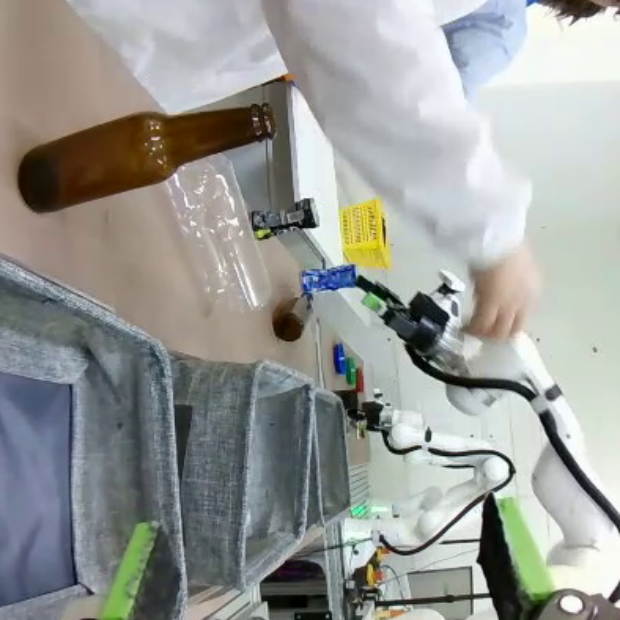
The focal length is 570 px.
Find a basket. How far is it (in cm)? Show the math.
Pixel: (361, 221)
Endpoints: (360, 203), (368, 266)
Span in pixels = √((368 − 360)² + (266 − 203)²) = 64 px
True span ≈ 27.4 cm
Distance = focal length × true span / span in pixels = 570 × 27.4 / 64 = 244.0 cm
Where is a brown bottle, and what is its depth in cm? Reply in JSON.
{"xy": [131, 151], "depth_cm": 35.2}
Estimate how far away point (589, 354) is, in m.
3.34
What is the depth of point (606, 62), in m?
1.66
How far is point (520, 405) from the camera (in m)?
3.50
